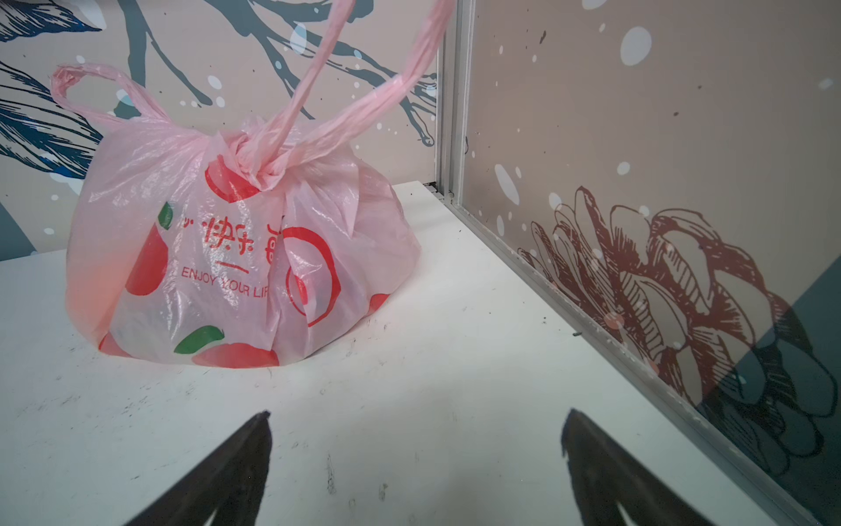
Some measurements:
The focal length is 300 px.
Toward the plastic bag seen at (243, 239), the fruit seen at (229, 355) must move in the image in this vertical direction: up.
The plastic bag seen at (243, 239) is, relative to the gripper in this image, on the left.
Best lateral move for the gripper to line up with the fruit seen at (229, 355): left.
